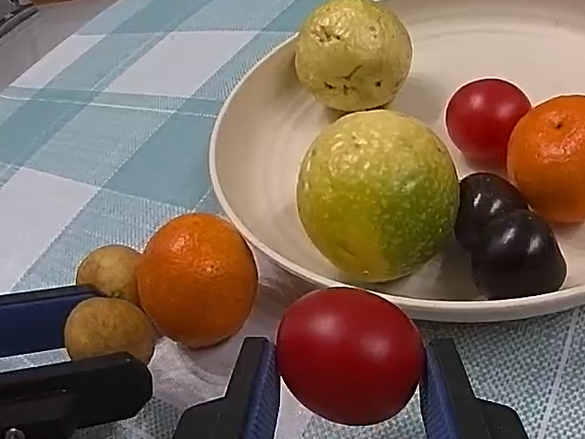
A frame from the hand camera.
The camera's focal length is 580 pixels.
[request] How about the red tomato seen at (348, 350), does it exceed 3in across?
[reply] no
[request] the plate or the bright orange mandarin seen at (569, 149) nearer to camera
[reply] the bright orange mandarin
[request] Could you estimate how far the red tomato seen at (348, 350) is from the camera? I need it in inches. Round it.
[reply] about 4in
